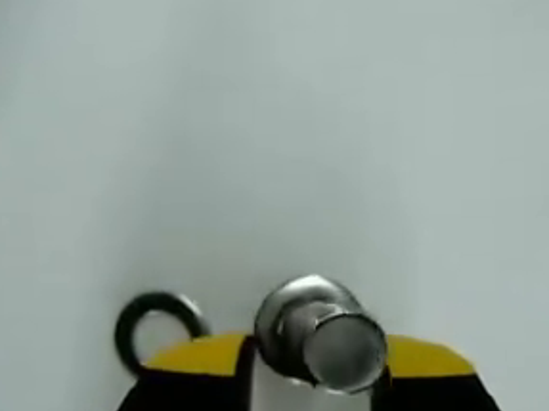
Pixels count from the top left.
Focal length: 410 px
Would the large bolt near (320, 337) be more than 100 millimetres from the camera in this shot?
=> nope
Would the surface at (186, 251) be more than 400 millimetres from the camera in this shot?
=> nope
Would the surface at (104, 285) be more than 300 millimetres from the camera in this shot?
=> nope
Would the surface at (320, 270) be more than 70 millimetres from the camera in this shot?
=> yep
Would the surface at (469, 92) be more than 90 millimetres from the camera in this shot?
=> yep
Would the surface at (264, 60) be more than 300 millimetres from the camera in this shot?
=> nope
